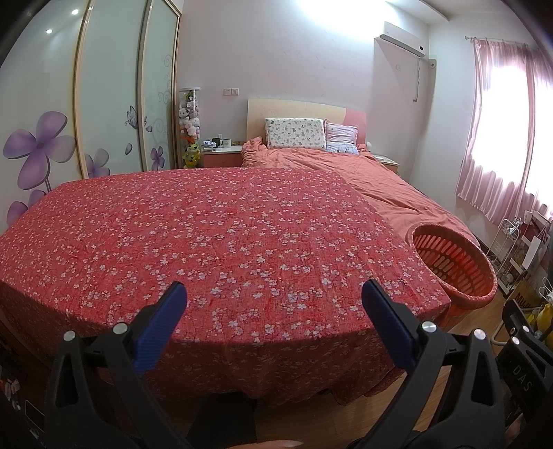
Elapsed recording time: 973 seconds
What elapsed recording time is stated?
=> 973 seconds
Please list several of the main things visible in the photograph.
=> Bed, pillows, red cloth, basket, curtain
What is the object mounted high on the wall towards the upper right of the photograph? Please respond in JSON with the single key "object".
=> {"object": "air conditioner"}
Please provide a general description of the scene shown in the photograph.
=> The photograph shows a bright bedroom with pale walls, a bed against the far wall, and a curtained window on the right. A broad surface draped in a red patterned cloth occupies the foreground, with parts of a black gripper visible along the lower edge. Tall panels decorated with purple flowers stand on the left.
Quick one: depth of the table at (207, 235)? Tell me briefly.
=> Looks like 33.9 centimeters.
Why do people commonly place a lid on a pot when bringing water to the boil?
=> A lid retains heat, so the water boils more quickly.
